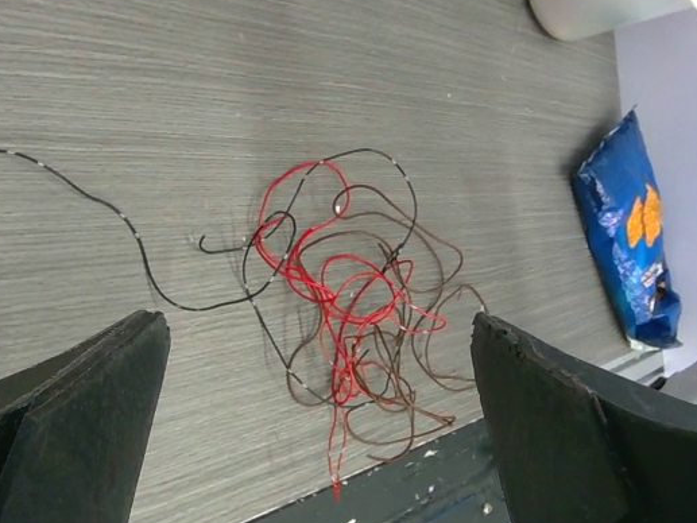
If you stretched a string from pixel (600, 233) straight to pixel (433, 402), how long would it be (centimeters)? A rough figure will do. Just about 32 cm.
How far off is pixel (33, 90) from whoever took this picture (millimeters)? It's roughly 253 mm from the lens.
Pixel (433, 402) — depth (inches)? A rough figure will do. 17 in or so.
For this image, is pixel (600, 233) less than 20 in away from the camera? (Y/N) N.
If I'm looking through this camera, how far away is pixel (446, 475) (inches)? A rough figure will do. About 17 in.
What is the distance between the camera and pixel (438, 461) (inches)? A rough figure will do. It's about 17 in away.
